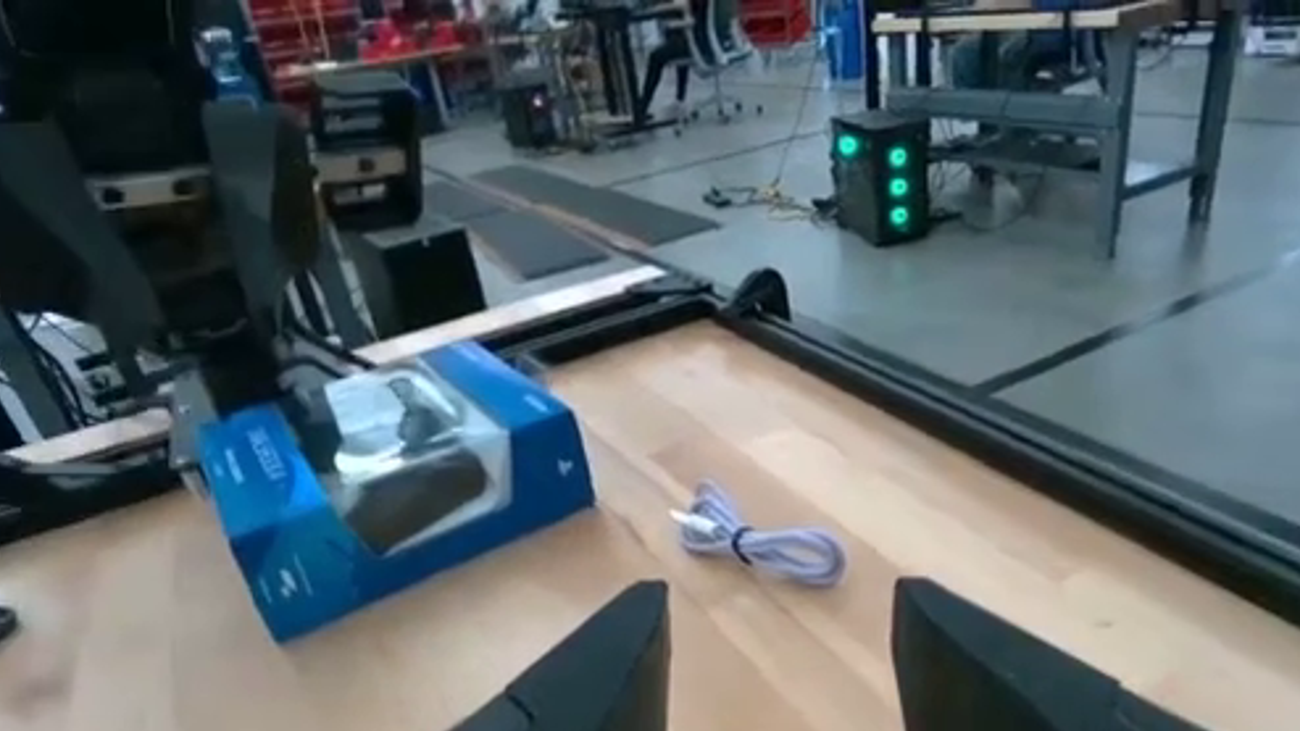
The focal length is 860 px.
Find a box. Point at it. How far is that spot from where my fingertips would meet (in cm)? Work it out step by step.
Where the fingertips would meet: pixel (795, 618), depth ≈ 10.9 cm
Box: pixel (409, 464), depth ≈ 45.0 cm
Ahead = object depth − fingertip depth = 45.0 − 10.9 = 34.1 cm
Right of the fingertips ≈ -17.0 cm
Down from the fingertips ≈ -2.3 cm
Total distance = √(ahead² + right² + down²) = √(34.1² + (-17.0)² + (-2.3)²) = 38.2 cm
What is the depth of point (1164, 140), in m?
3.611
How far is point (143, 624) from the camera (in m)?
0.461
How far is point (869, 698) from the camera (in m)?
0.354
